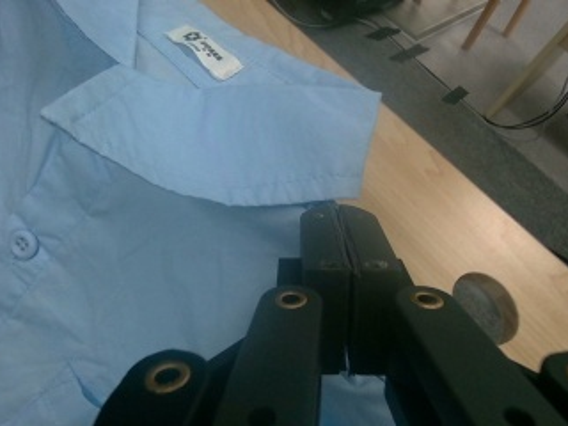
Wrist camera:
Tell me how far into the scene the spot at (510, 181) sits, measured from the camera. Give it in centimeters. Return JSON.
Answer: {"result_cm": 132.6}
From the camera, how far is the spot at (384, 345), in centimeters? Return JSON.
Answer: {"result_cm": 7.9}
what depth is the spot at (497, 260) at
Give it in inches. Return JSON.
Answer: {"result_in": 11.0}
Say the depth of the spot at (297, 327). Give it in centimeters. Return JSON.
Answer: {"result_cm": 6.3}
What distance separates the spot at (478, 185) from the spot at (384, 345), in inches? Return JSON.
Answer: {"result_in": 54.1}
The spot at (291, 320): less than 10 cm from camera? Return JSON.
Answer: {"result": true}
